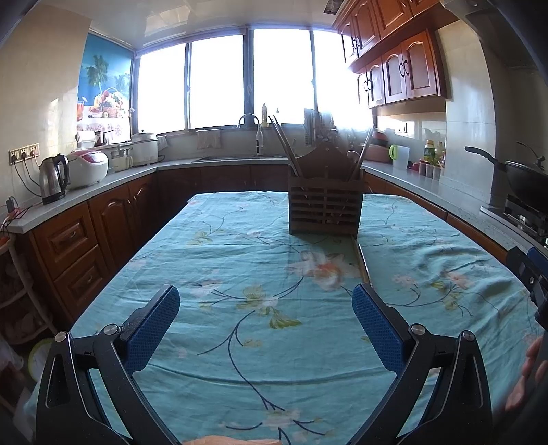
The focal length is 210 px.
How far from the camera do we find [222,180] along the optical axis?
4.621 ft

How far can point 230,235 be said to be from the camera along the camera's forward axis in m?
0.418

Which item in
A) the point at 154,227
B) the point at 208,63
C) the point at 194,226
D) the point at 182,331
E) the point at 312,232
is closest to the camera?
the point at 182,331

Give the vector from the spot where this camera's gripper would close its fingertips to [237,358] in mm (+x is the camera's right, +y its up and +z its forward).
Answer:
(-24, -90, 38)

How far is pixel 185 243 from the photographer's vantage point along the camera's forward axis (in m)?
0.384

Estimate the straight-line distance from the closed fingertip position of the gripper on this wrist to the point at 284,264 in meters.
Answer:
0.194

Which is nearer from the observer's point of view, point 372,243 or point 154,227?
point 372,243

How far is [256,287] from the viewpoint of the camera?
0.886ft

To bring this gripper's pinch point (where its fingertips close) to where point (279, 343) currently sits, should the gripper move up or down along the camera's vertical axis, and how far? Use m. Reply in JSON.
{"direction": "down", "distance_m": 0.083}

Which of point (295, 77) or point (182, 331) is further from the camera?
point (295, 77)

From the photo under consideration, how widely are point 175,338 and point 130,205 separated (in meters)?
1.193

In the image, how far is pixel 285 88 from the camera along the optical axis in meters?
1.772

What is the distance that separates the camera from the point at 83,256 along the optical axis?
70.8cm

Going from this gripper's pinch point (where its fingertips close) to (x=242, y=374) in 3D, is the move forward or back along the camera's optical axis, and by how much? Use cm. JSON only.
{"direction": "forward", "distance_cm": 2.1}

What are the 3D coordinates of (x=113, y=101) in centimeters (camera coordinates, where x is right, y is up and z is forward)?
(-150.9, 123.9, 144.7)

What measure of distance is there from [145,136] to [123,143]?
0.702ft

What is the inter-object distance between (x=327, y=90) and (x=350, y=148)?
712 millimetres

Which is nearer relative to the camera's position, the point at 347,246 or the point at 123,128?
the point at 347,246

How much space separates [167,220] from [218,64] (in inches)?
65.56

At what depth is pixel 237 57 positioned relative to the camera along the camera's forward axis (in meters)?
1.657

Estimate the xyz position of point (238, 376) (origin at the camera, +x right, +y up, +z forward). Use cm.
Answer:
(-2.2, -13.3, 14.9)

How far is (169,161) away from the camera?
5.389ft

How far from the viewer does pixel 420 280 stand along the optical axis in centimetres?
25.2

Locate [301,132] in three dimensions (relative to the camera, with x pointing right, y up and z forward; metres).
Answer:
(0.331, 0.805, 1.714)

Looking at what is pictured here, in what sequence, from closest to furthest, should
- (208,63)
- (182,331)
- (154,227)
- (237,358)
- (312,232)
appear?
(237,358), (182,331), (312,232), (154,227), (208,63)

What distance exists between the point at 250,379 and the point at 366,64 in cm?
205.7

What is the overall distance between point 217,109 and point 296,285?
2.102 m
